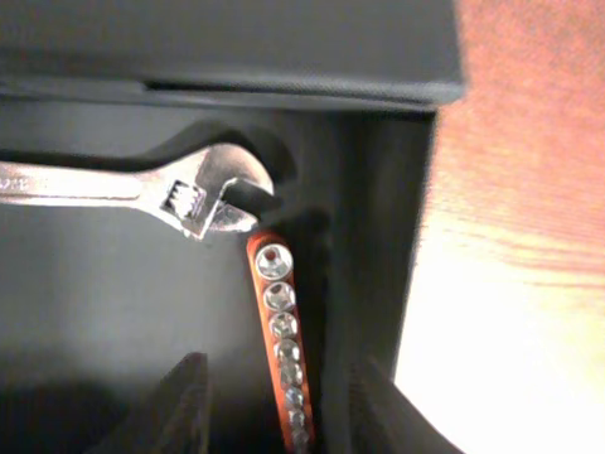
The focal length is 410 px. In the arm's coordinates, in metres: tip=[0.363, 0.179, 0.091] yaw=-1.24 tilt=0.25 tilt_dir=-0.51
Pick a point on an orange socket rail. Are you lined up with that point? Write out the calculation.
Orange socket rail: pixel (265, 244)
Where the gripper would land: (237, 245)
Gap right in the picture ~ 0.011 m
Gap up in the picture ~ 0.002 m
Picture right, in the arm's axes = (cos(yaw), sin(yaw)) = (cos(-1.24), sin(-1.24)) = (0.325, -0.946)
Picture up, in the arm's axes = (-sin(yaw), cos(yaw)) = (0.946, 0.325)
Move = gap right * picture right + gap up * picture up = 0.011 * (0.325, -0.946) + 0.002 * (0.946, 0.325) = (0.005, -0.010) m
Goal = tip + move = (0.363, 0.179) + (0.005, -0.010) = (0.368, 0.169) m
Distance to move = sqrt(0.005**2 + (-0.010)**2) = 0.011 m
Lined up (within 0.02 m)? 0.011 < 0.02, so yes
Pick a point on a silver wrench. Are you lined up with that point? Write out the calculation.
Silver wrench: pixel (175, 191)
Where the gripper would land: (237, 245)
Gap right in the picture ~ -0.026 m
Gap up in the picture ~ 0.027 m
Picture right, in the arm's axes = (cos(yaw), sin(yaw)) = (cos(-1.24), sin(-1.24)) = (0.325, -0.946)
Picture up, in the arm's axes = (-sin(yaw), cos(yaw)) = (0.946, 0.325)
Move = gap right * picture right + gap up * picture up = -0.026 * (0.325, -0.946) + 0.027 * (0.946, 0.325) = (0.017, 0.033) m
Goal = tip + move = (0.363, 0.179) + (0.017, 0.033) = (0.380, 0.212) m
Distance to move = sqrt(0.017**2 + 0.033**2) = 0.037 m
Lined up (within 0.02 m)? 0.037 >= 0.02, so no
